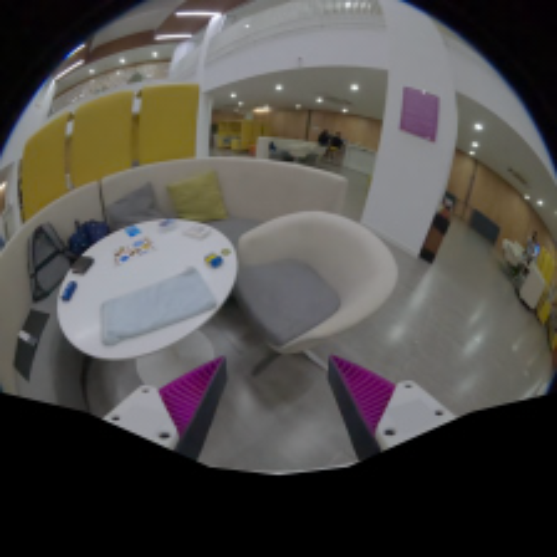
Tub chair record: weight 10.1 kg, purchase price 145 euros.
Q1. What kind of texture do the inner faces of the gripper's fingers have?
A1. Ridged, with parallel lines

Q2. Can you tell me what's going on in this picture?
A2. A two-fingered gripper faces a lounge area in a large, bright indoor space, with a white table, a curved sofa and a chair.

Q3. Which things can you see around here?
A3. There's a round table with a folded cloth and small items on it, a tub chair, a curved sofa with cushions and bags, yellow panels, and a pillar with a purple sign.

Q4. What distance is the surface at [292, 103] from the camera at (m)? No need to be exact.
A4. 6.6

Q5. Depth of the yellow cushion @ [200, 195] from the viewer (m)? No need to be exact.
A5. 1.5

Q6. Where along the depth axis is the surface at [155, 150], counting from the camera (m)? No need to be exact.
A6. 1.4

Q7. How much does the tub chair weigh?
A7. The tub chair weighs 10.1 kg.

